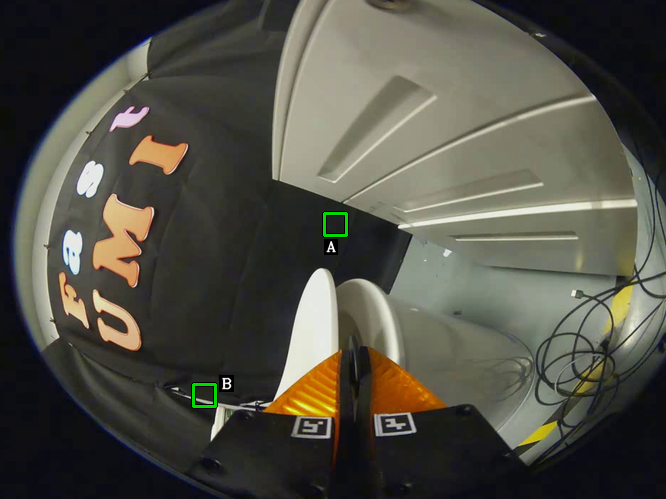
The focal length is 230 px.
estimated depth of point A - 107.0 centimeters
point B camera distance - 98.2 centimeters
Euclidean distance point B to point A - 139.0 centimeters
